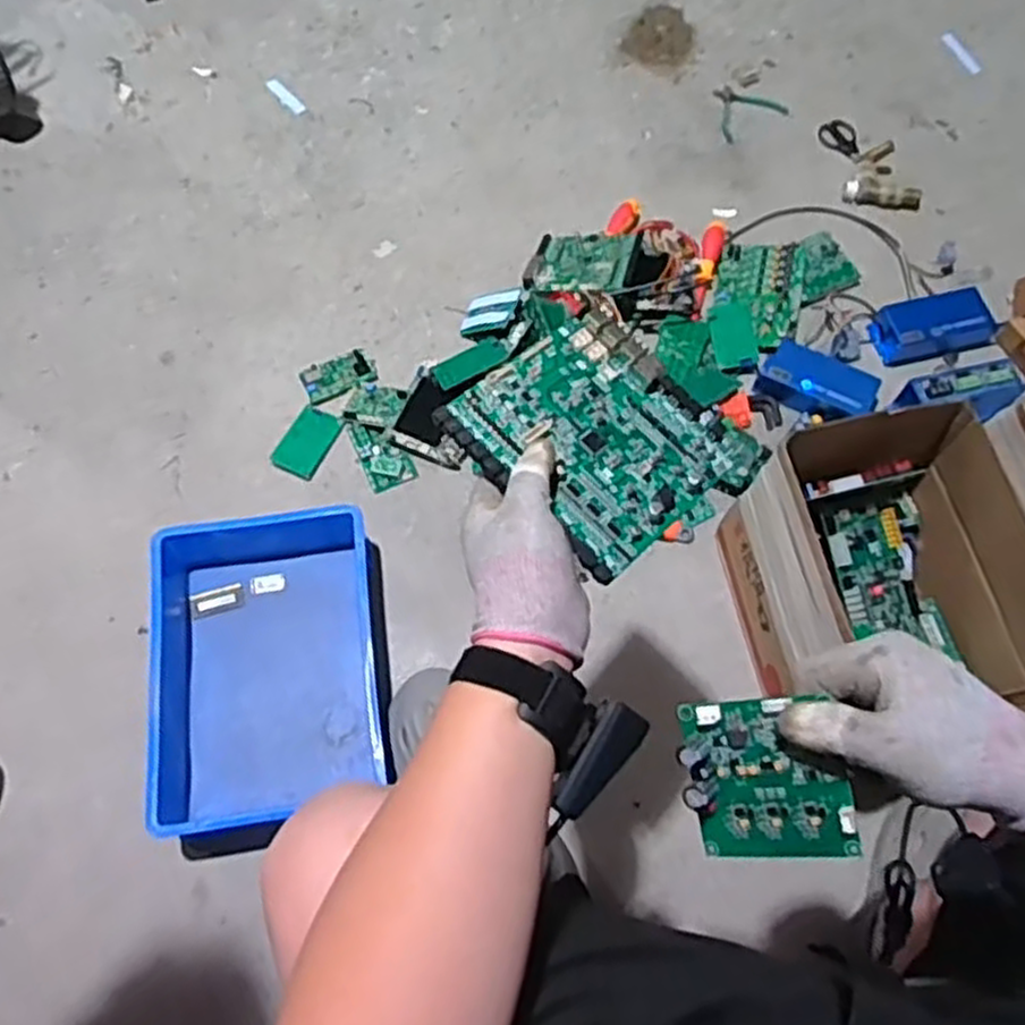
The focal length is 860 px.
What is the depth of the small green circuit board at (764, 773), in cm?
43.2
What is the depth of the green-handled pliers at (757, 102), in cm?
147.6
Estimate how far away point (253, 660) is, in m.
0.987
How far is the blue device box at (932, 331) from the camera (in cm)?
124.9
